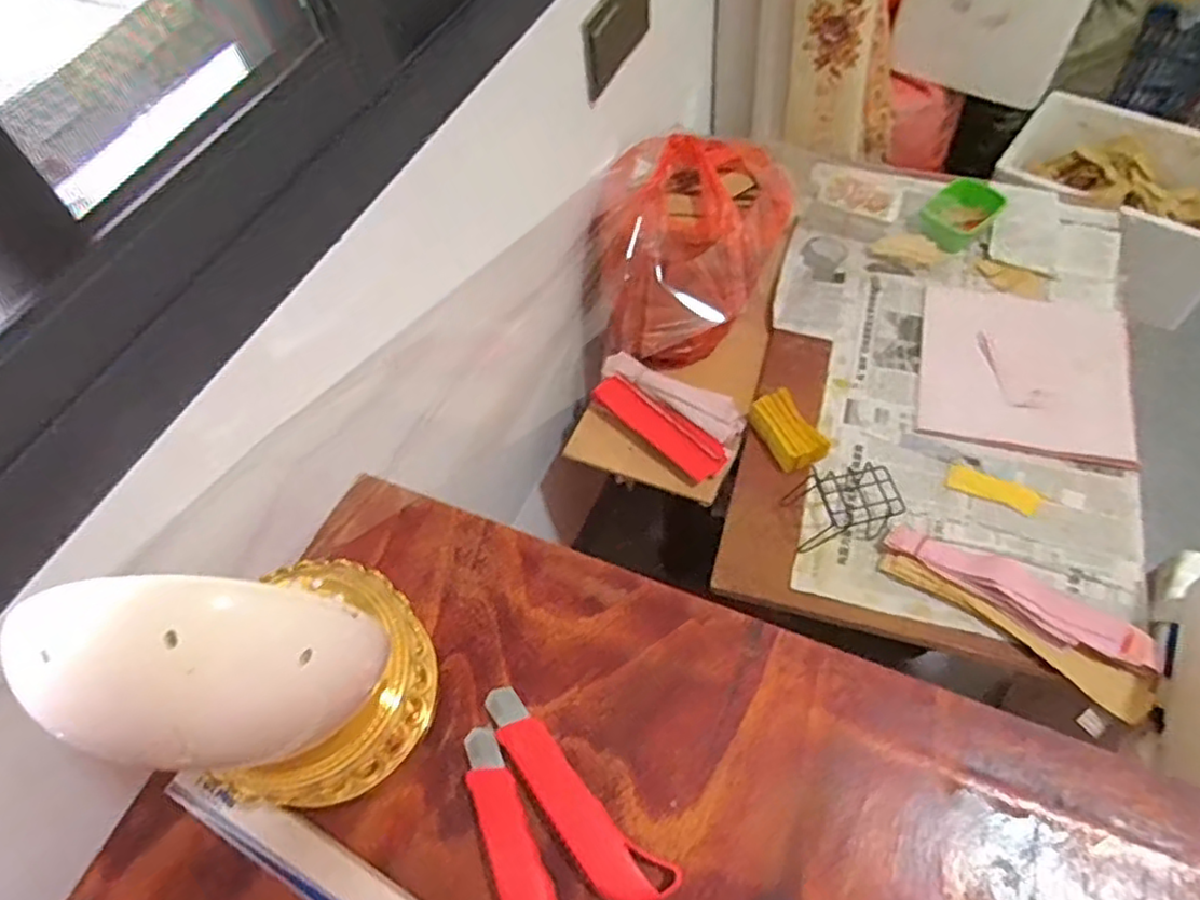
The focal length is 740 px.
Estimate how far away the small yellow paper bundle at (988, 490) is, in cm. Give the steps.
Edge pixels: (946, 472), (1042, 506)
Physical size ≈ 12.3 cm
Size in the image = √((1042 - 946)² + (506 - 472)²) = 102 px
Depth = focal length × physical size / size in the image = 740 × 12.3 / 102 = 89.2 cm
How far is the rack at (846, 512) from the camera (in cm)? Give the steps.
Edge pixels: (805, 499), (903, 499)
Physical size ≈ 11.4 cm
Size in the image = 903 - 805 = 98 px
Depth = focal length × physical size / size in the image = 740 × 11.4 / 98 = 86.1 cm
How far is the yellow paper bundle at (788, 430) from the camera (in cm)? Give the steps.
Edge pixels: (761, 395), (812, 465)
Physical size ≈ 10.9 cm
Size in the image = √((812 - 761)² + (465 - 395)²) = 87 px
Depth = focal length × physical size / size in the image = 740 × 10.9 / 87 = 92.7 cm
